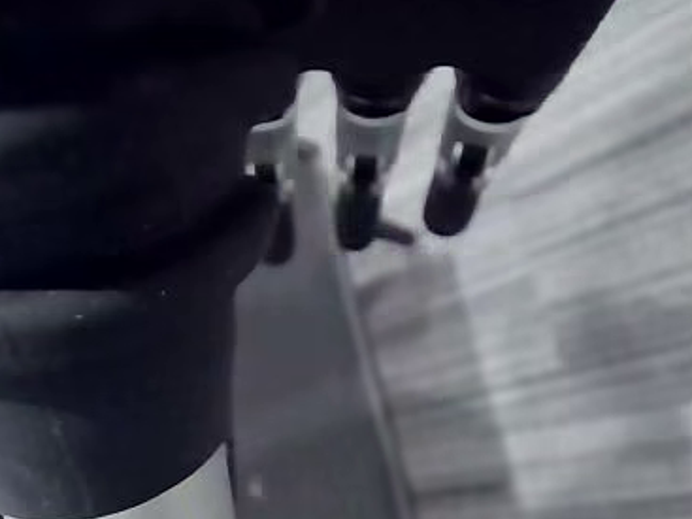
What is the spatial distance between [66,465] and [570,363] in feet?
2.160

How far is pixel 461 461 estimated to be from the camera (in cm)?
72.0

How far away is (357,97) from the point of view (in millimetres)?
133

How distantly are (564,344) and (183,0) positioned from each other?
26.22 inches

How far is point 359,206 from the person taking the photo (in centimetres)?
18.2

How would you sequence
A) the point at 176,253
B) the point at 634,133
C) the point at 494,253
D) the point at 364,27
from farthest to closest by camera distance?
the point at 494,253
the point at 634,133
the point at 364,27
the point at 176,253

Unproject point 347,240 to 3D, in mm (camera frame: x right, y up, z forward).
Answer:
(1, 6, 199)

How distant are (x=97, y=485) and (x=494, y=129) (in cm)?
12.5

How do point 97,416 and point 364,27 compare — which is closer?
point 97,416

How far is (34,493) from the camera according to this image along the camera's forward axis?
6.3 cm

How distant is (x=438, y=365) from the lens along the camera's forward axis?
74.6 centimetres

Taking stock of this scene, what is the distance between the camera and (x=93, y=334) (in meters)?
0.055

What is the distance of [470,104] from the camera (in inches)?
5.70

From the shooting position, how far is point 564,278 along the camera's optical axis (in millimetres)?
657

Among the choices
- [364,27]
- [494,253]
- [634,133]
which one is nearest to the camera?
[364,27]

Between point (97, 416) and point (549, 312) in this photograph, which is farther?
point (549, 312)

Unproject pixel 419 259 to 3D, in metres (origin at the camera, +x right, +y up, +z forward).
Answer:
(0.099, -0.001, 0.772)

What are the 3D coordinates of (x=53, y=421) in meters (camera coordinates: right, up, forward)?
(-0.031, -0.017, 0.059)

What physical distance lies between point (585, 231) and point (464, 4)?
613mm

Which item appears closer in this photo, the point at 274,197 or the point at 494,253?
the point at 274,197

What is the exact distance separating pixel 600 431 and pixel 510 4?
2.089 feet

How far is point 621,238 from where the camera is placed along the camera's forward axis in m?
0.626

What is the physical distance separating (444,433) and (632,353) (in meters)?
0.246
